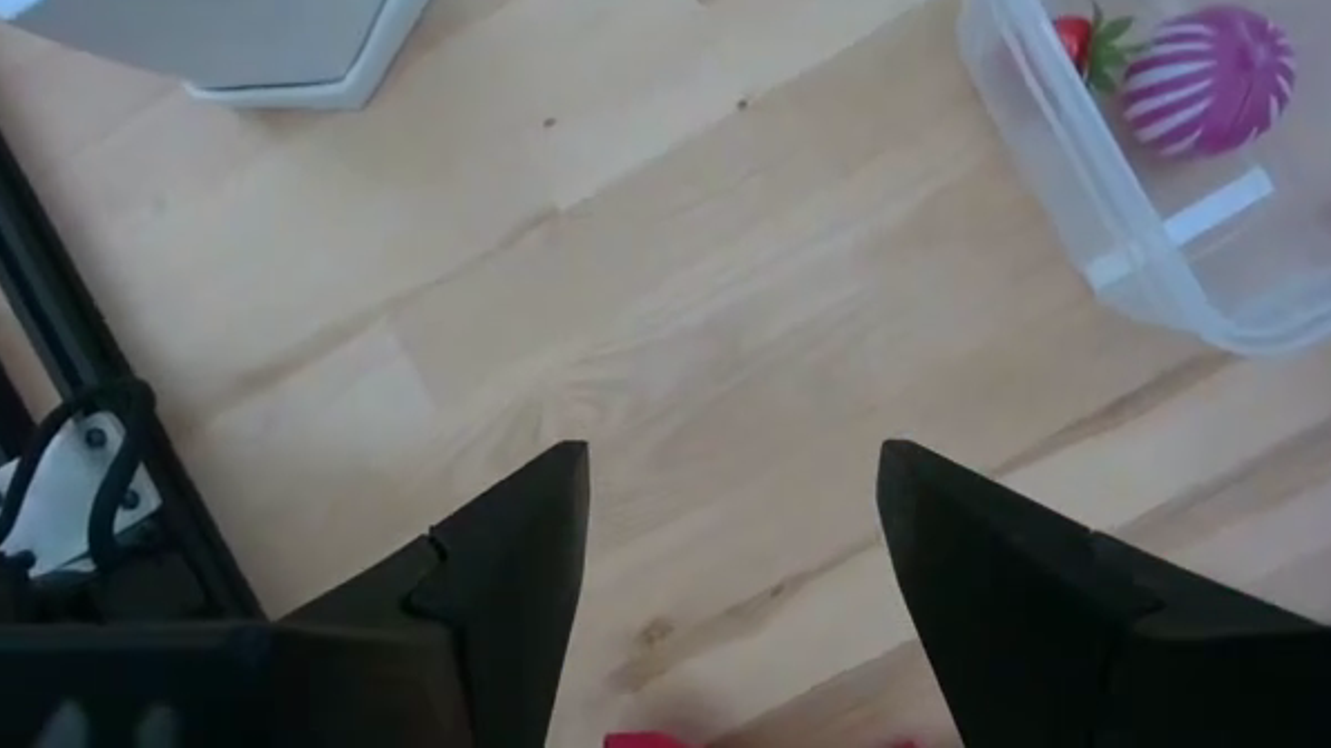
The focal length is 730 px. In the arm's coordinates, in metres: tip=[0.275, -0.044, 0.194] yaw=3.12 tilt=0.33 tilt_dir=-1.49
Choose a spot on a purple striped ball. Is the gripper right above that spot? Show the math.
Purple striped ball: pixel (1211, 77)
Where the gripper would land: (715, 385)
Gap right in the image ~ 0.178 m
Gap up in the image ~ 0.114 m
Image right, in the arm's axes = (cos(yaw), sin(yaw)) = (cos(3.12), sin(3.12)) = (-1.000, 0.022)
Image up, in the arm's axes = (-sin(yaw), cos(yaw)) = (-0.022, -1.000)
Move = gap right * image right + gap up * image up = 0.178 * (-1.000, 0.022) + 0.114 * (-0.022, -1.000) = (-0.181, -0.110) m
Goal = tip + move = (0.275, -0.044) + (-0.181, -0.110) = (0.094, -0.154) m
Distance to move = sqrt((-0.181)**2 + (-0.110)**2) = 0.212 m
Lined up (within 0.02 m)? 0.212 >= 0.02, so no
